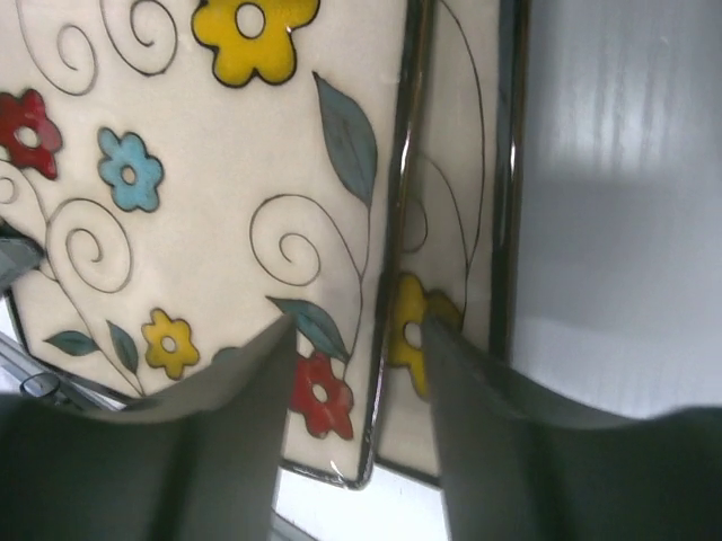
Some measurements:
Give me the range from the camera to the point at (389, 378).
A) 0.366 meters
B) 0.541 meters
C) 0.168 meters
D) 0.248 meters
C)
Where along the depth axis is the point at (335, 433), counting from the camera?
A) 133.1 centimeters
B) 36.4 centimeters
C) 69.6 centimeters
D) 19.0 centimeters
D)
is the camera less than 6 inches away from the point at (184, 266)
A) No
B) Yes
A)
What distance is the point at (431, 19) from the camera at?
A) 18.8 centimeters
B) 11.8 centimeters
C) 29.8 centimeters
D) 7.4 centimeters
B)
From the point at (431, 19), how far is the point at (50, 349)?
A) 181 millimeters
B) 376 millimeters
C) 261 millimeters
C)
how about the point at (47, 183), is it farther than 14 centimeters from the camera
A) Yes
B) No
A)
